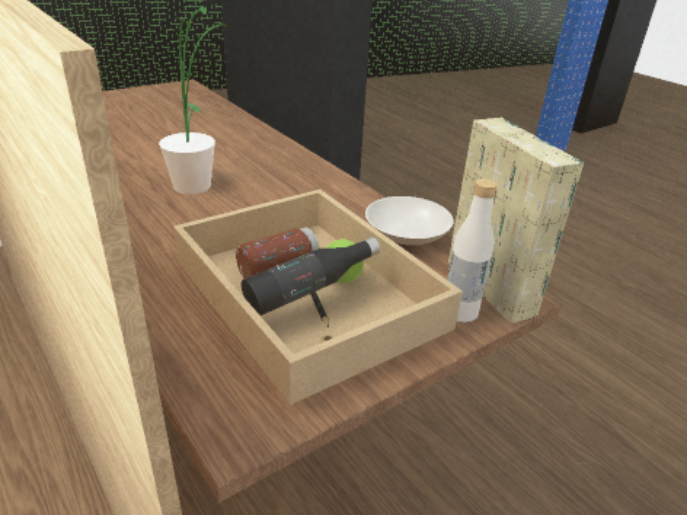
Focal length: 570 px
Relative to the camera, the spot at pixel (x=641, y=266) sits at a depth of 90 in.
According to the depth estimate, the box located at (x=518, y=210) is 34 in from the camera.
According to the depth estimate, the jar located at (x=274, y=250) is 37 in from the camera.
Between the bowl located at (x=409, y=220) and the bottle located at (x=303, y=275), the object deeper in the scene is the bowl.
